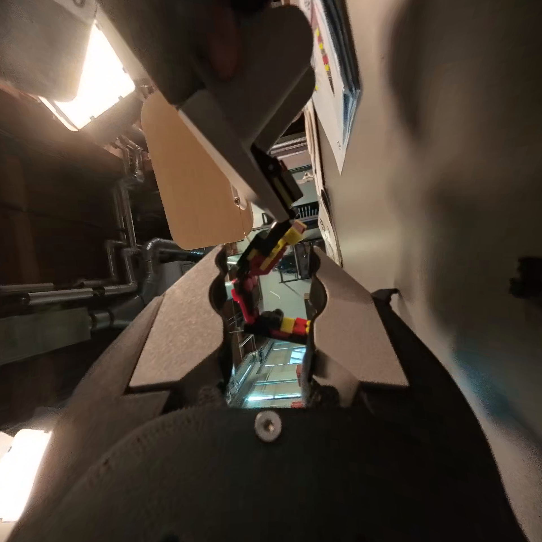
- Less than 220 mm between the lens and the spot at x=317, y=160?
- no
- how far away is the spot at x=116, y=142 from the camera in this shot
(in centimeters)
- 277.4 cm
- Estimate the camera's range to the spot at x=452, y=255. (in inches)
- 3.0 in
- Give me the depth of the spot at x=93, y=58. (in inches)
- 26.6 in
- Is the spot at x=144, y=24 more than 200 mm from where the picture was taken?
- no
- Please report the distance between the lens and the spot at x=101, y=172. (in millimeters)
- 2805 mm
